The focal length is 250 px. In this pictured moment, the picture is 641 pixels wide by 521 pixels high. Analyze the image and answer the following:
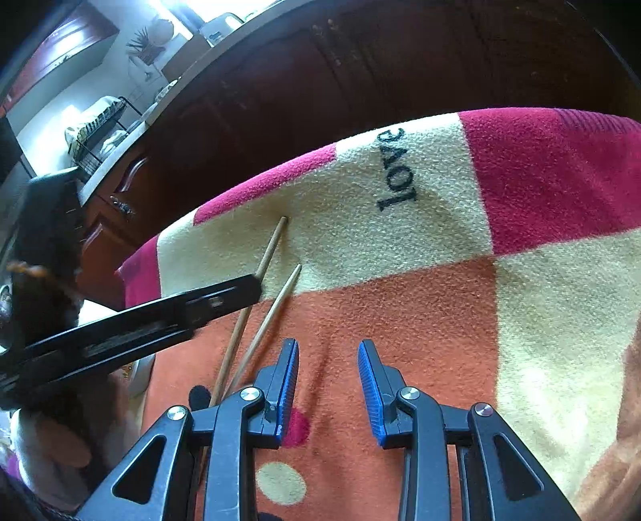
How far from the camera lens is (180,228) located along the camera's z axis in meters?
0.235

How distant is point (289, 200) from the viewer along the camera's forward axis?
170mm

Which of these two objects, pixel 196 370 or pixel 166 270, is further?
pixel 166 270

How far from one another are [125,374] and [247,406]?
260 mm

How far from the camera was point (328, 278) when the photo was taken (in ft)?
0.522

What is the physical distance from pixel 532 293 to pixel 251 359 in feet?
0.606

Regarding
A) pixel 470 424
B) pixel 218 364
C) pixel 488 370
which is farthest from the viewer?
pixel 218 364

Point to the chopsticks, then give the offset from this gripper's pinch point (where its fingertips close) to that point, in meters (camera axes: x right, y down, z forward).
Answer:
(271, 247), offset (-0.038, -0.063, 0.045)

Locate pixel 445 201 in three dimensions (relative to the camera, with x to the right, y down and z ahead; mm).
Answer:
(67, -46, 118)

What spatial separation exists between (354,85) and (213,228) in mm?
678

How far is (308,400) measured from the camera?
0.136m

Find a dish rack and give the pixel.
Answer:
(96,132)

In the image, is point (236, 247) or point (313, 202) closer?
point (313, 202)

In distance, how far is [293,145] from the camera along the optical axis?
0.814 m

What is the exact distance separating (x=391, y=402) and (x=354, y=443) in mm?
60

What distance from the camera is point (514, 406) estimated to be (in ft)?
0.268

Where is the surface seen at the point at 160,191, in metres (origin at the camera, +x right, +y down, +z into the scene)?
(-0.670, -0.383, 0.807)

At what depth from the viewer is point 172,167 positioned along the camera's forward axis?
0.853 meters

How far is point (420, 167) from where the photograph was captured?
0.123 meters
